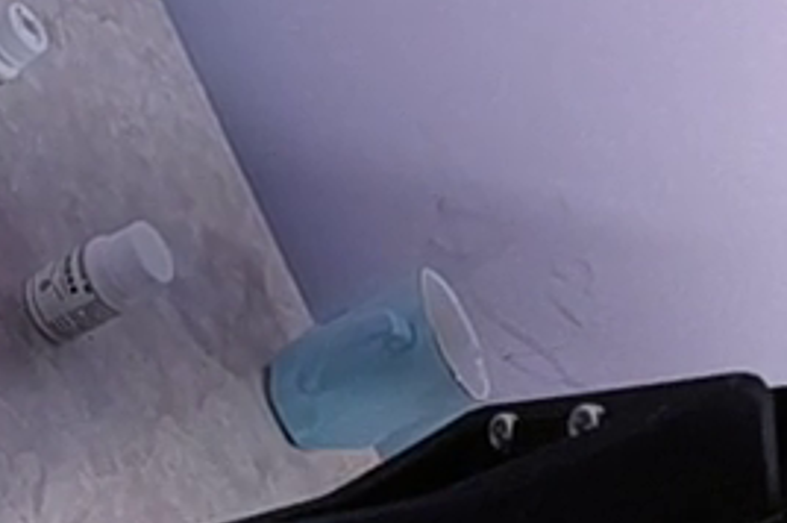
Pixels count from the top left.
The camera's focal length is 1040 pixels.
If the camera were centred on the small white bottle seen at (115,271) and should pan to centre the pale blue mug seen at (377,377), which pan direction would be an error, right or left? left
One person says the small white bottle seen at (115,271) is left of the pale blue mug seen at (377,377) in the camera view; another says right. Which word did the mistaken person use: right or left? right
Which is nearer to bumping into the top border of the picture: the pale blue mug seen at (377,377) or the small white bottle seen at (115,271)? the small white bottle
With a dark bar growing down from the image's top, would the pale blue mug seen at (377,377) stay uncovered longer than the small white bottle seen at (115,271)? yes
